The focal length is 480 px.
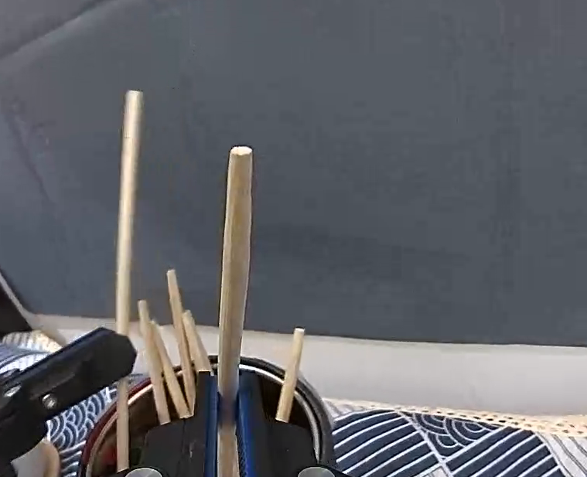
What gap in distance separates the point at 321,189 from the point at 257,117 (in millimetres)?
64

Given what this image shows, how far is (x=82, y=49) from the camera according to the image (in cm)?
29.9

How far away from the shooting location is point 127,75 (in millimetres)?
305

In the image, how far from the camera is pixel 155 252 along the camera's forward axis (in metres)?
0.41

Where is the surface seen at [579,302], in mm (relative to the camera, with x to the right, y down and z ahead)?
(219, 43, 312)

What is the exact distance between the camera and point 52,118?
347 millimetres

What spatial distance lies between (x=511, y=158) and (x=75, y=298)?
46.3cm

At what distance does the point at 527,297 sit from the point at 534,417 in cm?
9.0

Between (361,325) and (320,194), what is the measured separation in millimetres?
129

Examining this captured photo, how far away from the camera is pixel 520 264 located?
0.31 meters

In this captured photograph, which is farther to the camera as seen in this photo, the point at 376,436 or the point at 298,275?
the point at 298,275

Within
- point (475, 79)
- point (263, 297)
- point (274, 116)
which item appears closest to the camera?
point (475, 79)

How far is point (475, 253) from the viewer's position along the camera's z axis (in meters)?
0.32

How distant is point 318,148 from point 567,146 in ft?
0.52

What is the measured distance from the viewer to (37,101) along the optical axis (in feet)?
1.11

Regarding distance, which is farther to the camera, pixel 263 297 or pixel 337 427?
pixel 263 297

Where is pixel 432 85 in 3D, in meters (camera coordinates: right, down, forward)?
(0.082, -0.087, 0.256)

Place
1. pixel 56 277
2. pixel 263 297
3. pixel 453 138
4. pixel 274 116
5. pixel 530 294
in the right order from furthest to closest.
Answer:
pixel 56 277 → pixel 263 297 → pixel 530 294 → pixel 274 116 → pixel 453 138

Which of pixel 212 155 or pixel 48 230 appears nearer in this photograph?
pixel 212 155

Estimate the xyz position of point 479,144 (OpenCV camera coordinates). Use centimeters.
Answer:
(11.3, -5.7, 26.9)

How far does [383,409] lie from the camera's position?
347 millimetres

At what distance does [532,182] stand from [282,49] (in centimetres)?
17.3

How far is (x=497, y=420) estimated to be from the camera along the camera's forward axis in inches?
12.37
